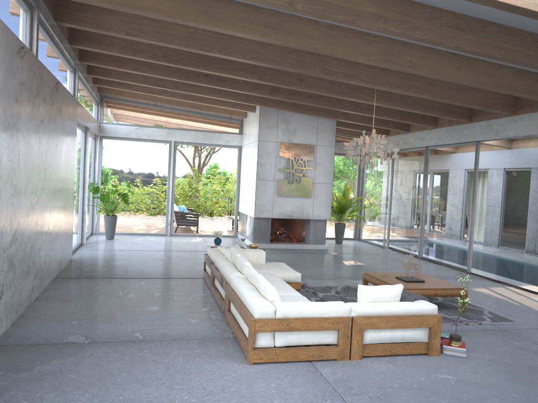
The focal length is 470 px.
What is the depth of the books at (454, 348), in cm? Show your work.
Edges: (442, 344), (465, 347)
Real size: about 24.6 cm
Size in pixels = sqrt((465 - 442)^2 + (347 - 344)^2) = 23 px
Depth = focal length * real size / size in pixels = 470 * 24.6 / 23 = 502.7 cm
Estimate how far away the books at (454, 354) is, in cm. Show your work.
Edges: (443, 352), (466, 356)
Real size: about 24.6 cm
Size in pixels = sqrt((466 - 443)^2 + (356 - 352)^2) = 23 px
Depth = focal length * real size / size in pixels = 470 * 24.6 / 23 = 502.7 cm
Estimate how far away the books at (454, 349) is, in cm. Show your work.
Edges: (442, 348), (465, 347)
Real size: about 23.9 cm
Size in pixels = sqrt((465 - 442)^2 + (348 - 347)^2) = 23 px
Depth = focal length * real size / size in pixels = 470 * 23.9 / 23 = 488.4 cm
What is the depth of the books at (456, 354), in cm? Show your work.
Edges: (443, 352), (466, 356)
Real size: about 24.7 cm
Size in pixels = sqrt((466 - 443)^2 + (356 - 352)^2) = 23 px
Depth = focal length * real size / size in pixels = 470 * 24.7 / 23 = 504.7 cm
